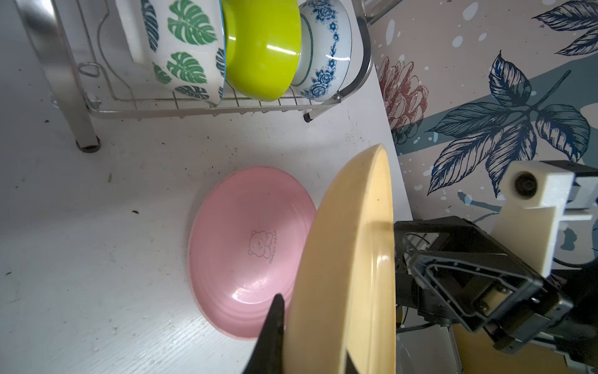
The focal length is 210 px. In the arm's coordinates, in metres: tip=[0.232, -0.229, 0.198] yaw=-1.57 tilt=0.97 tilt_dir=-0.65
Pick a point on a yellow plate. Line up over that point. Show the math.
Yellow plate: pixel (341, 312)
Going straight down, the gripper lands at: (180, 267)
Offset right in the image ≈ -0.018 m, ignoring height (the point only appears right of the landing spot because of the viewpoint)
Offset up in the image ≈ 0.008 m, ignoring height (the point only appears below the landing spot because of the viewpoint)
Image right, in the arm's axes = (cos(yaw), sin(yaw)) = (cos(-1.57), sin(-1.57)) = (0.001, -1.000)
Image up, in the arm's axes = (-sin(yaw), cos(yaw)) = (1.000, 0.001)
Move = offset right · image right + offset up · image up = -0.018 · (0.001, -1.000) + 0.008 · (1.000, 0.001) = (0.008, 0.018) m
Goal = tip + move = (0.232, -0.229) + (0.008, 0.018) = (0.240, -0.211) m
Distance to move = √(0.008² + 0.018²) = 0.01970 m
Lined up before moving (within 0.02 m)? 0.01970 < 0.02, so yes
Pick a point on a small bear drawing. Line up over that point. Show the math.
Small bear drawing: pixel (260, 242)
Going straight down, the gripper lands at: (180, 267)
Offset right in the image ≈ 0.096 m
Offset up in the image ≈ 0.025 m
Image right, in the arm's axes = (cos(yaw), sin(yaw)) = (cos(-1.57), sin(-1.57)) = (0.001, -1.000)
Image up, in the arm's axes = (-sin(yaw), cos(yaw)) = (1.000, 0.001)
Move = offset right · image right + offset up · image up = 0.096 · (0.001, -1.000) + 0.025 · (1.000, 0.001) = (0.025, -0.096) m
Goal = tip + move = (0.232, -0.229) + (0.025, -0.096) = (0.257, -0.325) m
Distance to move = √(0.025² + (-0.096)²) = 0.099 m
Lined up before moving (within 0.02 m)? 0.099 ≥ 0.02, so no
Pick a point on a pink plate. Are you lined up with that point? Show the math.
Pink plate: pixel (254, 218)
Going straight down, the gripper lands at: (180, 267)
Offset right in the image ≈ 0.082 m
Offset up in the image ≈ 0.054 m
Image right, in the arm's axes = (cos(yaw), sin(yaw)) = (cos(-1.57), sin(-1.57)) = (0.001, -1.000)
Image up, in the arm's axes = (-sin(yaw), cos(yaw)) = (1.000, 0.001)
Move = offset right · image right + offset up · image up = 0.082 · (0.001, -1.000) + 0.054 · (1.000, 0.001) = (0.054, -0.082) m
Goal = tip + move = (0.232, -0.229) + (0.054, -0.082) = (0.286, -0.311) m
Distance to move = √(0.054² + (-0.082)²) = 0.098 m
Lined up (within 0.02 m)? 0.098 ≥ 0.02, so no
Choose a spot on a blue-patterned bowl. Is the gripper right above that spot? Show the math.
Blue-patterned bowl: pixel (325, 56)
Going straight down, the gripper lands at: (180, 267)
Offset right in the image ≈ 0.090 m
Offset up in the image ≈ 0.220 m
Image right, in the arm's axes = (cos(yaw), sin(yaw)) = (cos(-1.57), sin(-1.57)) = (0.001, -1.000)
Image up, in the arm's axes = (-sin(yaw), cos(yaw)) = (1.000, 0.001)
Move = offset right · image right + offset up · image up = 0.090 · (0.001, -1.000) + 0.220 · (1.000, 0.001) = (0.220, -0.090) m
Goal = tip + move = (0.232, -0.229) + (0.220, -0.090) = (0.452, -0.319) m
Distance to move = √(0.220² + (-0.090)²) = 0.238 m
Lined up (within 0.02 m)? 0.238 ≥ 0.02, so no
